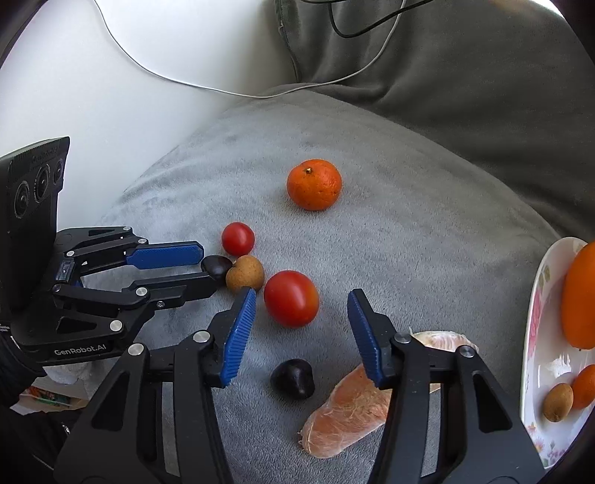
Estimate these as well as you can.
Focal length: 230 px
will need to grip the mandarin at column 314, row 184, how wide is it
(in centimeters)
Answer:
4cm
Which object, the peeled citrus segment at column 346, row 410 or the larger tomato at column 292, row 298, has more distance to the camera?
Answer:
the larger tomato
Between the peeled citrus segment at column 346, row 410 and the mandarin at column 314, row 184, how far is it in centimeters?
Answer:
14cm
